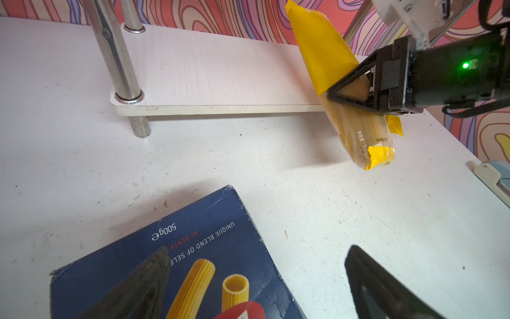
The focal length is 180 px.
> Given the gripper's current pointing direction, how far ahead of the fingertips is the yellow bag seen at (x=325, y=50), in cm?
24.1cm
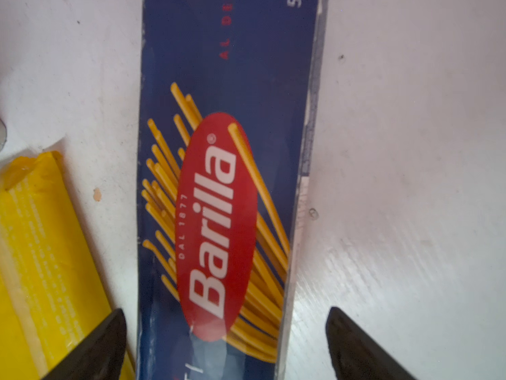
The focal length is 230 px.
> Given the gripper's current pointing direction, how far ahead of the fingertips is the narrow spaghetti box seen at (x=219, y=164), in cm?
1.7cm
